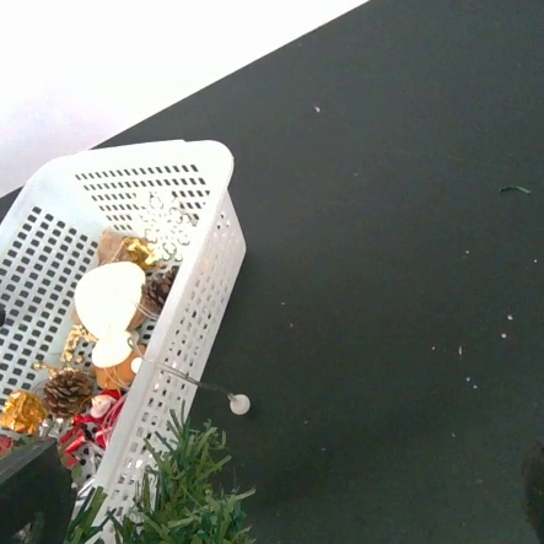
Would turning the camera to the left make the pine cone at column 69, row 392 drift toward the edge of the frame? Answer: No
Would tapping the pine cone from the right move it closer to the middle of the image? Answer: No
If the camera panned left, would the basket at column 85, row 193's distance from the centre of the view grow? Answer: No
